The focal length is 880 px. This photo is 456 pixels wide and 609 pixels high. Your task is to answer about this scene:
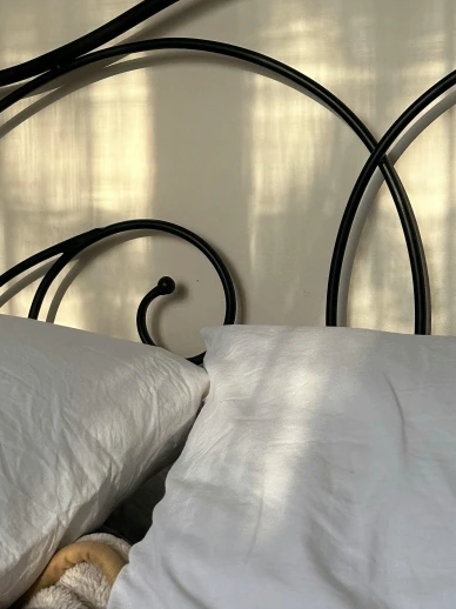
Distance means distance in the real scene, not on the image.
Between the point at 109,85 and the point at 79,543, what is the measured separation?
0.80 metres

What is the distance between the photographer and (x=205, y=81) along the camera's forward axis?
1342mm

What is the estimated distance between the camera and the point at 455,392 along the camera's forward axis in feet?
2.84

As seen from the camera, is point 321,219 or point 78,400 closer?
point 78,400

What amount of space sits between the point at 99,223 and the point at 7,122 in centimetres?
24

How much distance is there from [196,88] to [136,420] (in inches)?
23.5

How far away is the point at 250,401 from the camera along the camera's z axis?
94 cm

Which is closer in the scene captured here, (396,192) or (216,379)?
(216,379)

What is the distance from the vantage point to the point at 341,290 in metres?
1.27

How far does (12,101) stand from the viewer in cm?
141

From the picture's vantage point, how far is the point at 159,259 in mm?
1374

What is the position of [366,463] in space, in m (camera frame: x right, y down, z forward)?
(0.13, 0.15, 0.81)

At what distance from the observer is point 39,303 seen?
1413 mm

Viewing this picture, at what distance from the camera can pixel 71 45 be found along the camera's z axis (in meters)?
1.35

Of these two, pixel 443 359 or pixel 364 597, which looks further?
pixel 443 359

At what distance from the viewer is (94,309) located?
1416 millimetres

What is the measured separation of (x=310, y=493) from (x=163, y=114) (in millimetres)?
751

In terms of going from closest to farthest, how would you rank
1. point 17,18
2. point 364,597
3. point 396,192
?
1. point 364,597
2. point 396,192
3. point 17,18

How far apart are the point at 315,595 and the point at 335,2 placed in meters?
0.87

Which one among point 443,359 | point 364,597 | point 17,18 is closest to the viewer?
point 364,597

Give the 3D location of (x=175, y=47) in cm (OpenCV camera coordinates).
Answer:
(-8, -38, 130)

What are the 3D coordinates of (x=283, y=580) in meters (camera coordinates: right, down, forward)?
(0.05, 0.23, 0.73)

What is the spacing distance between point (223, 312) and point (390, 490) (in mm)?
595
